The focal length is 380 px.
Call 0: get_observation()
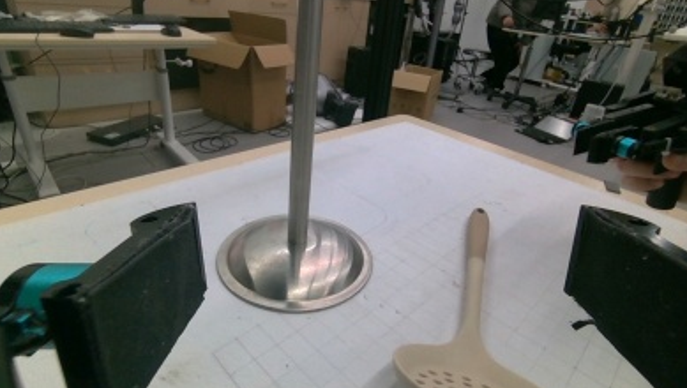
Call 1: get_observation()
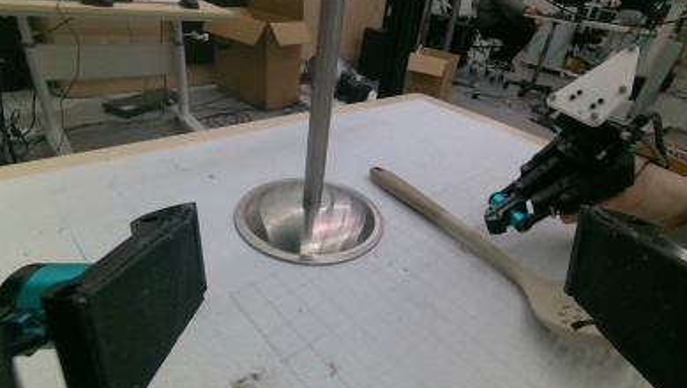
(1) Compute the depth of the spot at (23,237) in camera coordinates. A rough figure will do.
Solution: 32 cm.
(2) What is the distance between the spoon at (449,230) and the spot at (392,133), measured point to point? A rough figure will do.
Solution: 26 cm.
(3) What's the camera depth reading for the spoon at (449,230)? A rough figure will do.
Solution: 40 cm.
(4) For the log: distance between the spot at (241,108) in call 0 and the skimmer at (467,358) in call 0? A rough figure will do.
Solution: 237 cm.
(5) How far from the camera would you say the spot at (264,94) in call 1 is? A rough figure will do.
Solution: 242 cm.
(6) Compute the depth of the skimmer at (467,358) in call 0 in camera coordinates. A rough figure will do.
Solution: 28 cm.
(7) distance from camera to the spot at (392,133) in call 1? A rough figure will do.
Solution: 63 cm.
